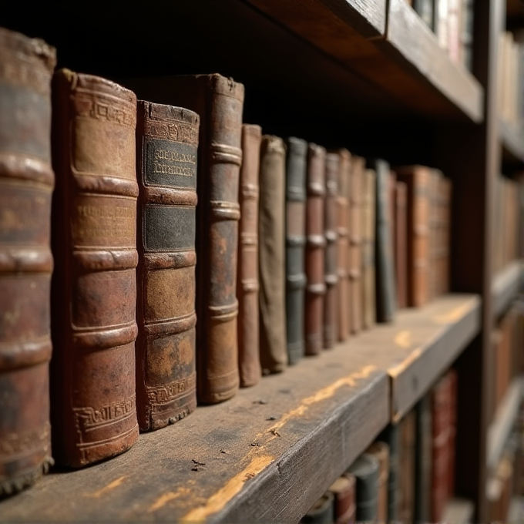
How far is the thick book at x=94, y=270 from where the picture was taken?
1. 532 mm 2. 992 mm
1.
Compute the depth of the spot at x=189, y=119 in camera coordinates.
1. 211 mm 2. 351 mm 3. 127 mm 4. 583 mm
4.
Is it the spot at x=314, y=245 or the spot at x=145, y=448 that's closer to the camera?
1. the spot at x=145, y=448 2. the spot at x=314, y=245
1.
